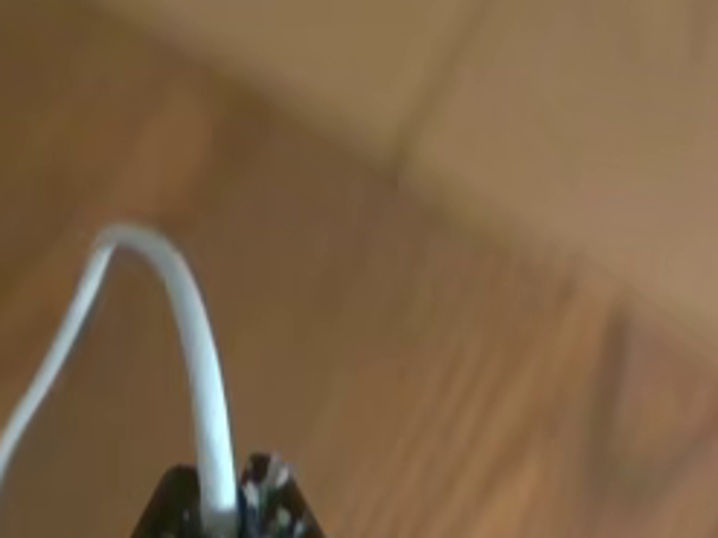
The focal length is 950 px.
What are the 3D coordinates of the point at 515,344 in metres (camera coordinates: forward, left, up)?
(0.430, -0.066, -0.032)

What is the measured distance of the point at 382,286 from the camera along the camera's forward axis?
42.7cm

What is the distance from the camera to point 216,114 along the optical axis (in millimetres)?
451

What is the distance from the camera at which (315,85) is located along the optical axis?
0.452 meters

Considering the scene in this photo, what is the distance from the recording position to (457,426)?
40.3 centimetres

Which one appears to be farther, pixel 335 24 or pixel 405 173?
pixel 405 173

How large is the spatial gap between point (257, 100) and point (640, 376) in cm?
21.5

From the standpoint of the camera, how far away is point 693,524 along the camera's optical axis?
409mm

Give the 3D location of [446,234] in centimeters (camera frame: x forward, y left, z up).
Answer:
(45.1, -3.9, 1.7)

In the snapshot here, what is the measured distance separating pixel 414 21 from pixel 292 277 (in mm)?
121

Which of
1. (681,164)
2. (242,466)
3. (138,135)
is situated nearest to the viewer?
(242,466)

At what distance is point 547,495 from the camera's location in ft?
1.306

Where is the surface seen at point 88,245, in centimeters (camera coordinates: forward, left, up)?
(39.7, 11.7, 1.0)

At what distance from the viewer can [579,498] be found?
40.1cm

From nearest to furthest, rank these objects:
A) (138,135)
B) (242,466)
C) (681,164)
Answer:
1. (242,466)
2. (681,164)
3. (138,135)

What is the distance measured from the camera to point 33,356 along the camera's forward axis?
0.366 m

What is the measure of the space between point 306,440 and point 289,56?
0.181 metres

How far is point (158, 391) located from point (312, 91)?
167mm

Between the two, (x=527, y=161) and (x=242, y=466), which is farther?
(x=527, y=161)

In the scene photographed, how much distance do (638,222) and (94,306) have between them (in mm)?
237

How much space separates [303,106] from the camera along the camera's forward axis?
46.1 centimetres

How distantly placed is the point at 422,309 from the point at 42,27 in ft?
0.763

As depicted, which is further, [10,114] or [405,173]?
[405,173]
